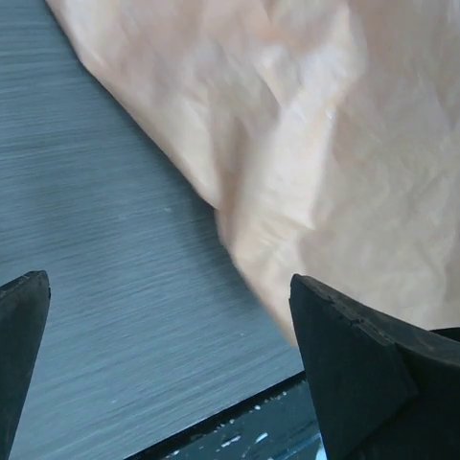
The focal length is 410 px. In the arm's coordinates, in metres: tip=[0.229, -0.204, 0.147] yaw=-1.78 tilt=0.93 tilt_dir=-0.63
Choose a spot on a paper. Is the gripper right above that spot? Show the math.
Paper: at (365, 122)
Spot straight below the gripper: (68, 249)
Offset right in the picture ≈ 0.229 m
Offset up in the picture ≈ 0.097 m
Picture right, in the arm's axes = (cos(yaw), sin(yaw)) = (cos(-1.78), sin(-1.78)) = (-0.208, -0.978)
Picture up, in the arm's axes = (-sin(yaw), cos(yaw)) = (0.978, -0.208)
Move = offset right × picture right + offset up × picture up = 0.229 × (-0.208, -0.978) + 0.097 × (0.978, -0.208) = (0.047, -0.244) m
New position = tip + move = (0.229, -0.204) + (0.047, -0.244) = (0.276, -0.448) m
Length of the move = √(0.047² + (-0.244)²) = 0.248 m
Lined up (within 0.02 m)? 0.248 ≥ 0.02, so no
